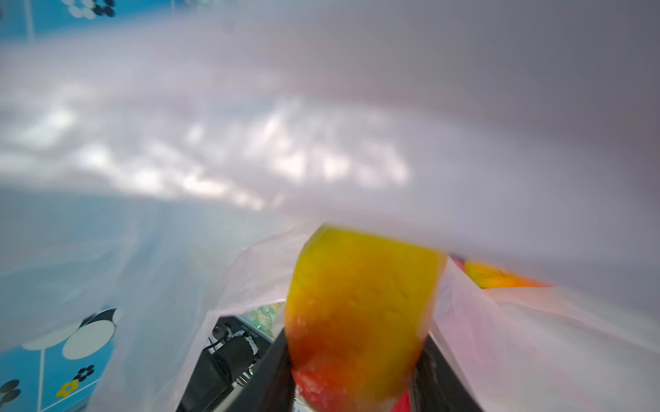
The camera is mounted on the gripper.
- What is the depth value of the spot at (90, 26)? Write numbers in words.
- Thirty-nine centimetres
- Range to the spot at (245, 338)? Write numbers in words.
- Forty-six centimetres
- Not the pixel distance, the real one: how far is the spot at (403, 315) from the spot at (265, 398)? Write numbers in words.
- Four centimetres
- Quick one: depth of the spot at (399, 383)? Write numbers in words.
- Seven centimetres
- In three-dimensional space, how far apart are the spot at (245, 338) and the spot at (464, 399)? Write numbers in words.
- Fifty centimetres
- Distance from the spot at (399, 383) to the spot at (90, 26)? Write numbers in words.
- Sixty-three centimetres
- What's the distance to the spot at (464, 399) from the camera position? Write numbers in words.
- Six centimetres
